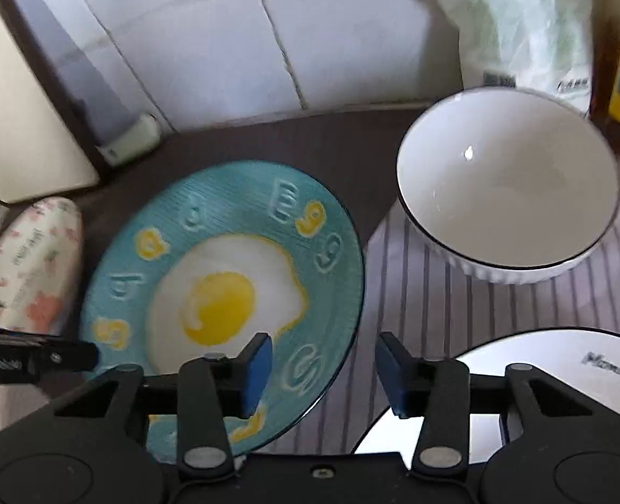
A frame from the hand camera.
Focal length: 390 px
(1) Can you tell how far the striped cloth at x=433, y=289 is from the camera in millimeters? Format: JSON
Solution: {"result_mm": 222}
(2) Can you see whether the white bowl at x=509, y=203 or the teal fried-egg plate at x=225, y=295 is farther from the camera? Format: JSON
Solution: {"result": "teal fried-egg plate"}
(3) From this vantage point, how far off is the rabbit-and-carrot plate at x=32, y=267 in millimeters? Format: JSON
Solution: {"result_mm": 344}
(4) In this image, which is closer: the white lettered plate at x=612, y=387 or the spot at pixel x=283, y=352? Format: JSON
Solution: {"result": "white lettered plate at x=612, y=387"}
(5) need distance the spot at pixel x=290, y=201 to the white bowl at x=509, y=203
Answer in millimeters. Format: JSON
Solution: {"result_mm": 136}
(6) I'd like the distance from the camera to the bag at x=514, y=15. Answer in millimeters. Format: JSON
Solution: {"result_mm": 187}
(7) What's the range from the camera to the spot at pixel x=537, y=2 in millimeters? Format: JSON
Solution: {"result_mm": 180}
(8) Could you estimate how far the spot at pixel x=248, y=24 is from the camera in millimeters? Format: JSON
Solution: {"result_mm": 267}
